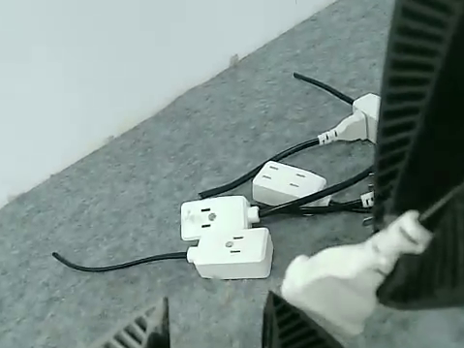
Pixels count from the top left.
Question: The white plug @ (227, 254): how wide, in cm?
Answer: 3.1 cm

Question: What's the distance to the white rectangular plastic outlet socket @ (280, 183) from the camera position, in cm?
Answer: 31.3 cm

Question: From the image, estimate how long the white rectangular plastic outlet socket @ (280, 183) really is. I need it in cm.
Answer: 4.3 cm

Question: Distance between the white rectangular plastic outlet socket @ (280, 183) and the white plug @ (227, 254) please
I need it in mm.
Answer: 70 mm

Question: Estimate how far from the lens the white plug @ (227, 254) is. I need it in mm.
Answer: 282 mm

